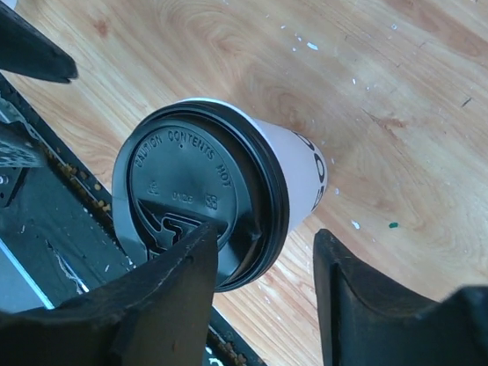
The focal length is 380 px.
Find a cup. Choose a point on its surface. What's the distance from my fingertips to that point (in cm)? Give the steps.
Where the fingertips would meet: pixel (264, 232), depth ≈ 14.9 cm
Cup: pixel (216, 167), depth ≈ 15.5 cm
Forward = object depth - fingertip depth = 15.5 - 14.9 = 0.6 cm
Right of the fingertips ≈ -2.0 cm
Down from the fingertips ≈ -2.6 cm
Total distance = √(forward² + right² + down²) = √(0.6² + (-2.0)² + (-2.6)²) = 3.3 cm
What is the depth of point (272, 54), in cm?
27.0
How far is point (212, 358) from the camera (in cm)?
32.6
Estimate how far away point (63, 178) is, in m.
0.38
